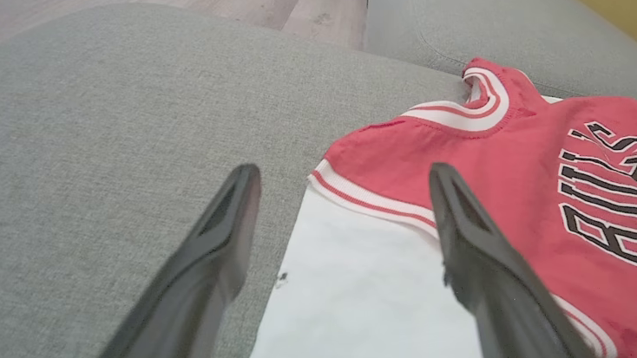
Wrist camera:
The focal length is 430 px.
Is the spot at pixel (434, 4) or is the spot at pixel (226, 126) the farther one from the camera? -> spot at pixel (434, 4)
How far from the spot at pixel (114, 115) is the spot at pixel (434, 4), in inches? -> 24.4
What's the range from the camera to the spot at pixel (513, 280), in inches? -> 2.8
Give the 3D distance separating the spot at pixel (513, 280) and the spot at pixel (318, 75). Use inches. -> 11.2
